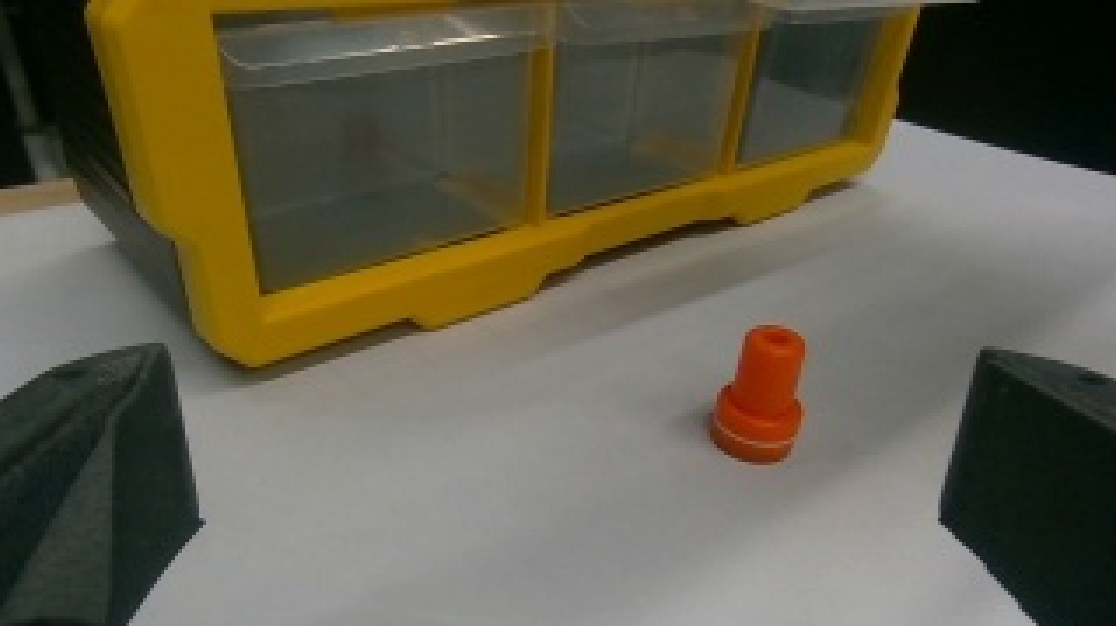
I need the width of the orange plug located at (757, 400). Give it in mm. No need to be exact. roughly 24 millimeters
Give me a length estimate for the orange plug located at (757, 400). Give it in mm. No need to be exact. around 41 millimeters
